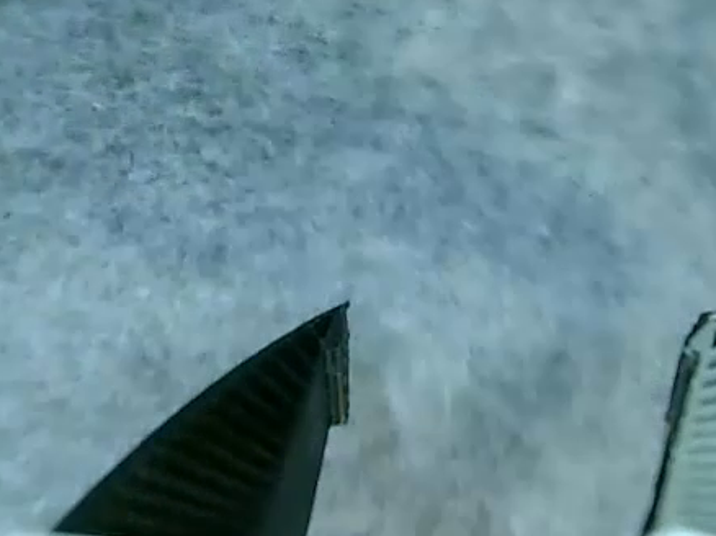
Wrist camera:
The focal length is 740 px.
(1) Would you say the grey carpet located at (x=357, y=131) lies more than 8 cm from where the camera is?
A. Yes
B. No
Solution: A
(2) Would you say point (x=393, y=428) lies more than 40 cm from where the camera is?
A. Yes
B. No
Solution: B
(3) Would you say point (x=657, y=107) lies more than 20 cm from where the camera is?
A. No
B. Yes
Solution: A
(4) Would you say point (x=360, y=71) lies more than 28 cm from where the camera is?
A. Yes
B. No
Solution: B
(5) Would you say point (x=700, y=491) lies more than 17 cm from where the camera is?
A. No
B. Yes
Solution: A
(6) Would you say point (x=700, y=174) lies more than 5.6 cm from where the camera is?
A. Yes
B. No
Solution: A
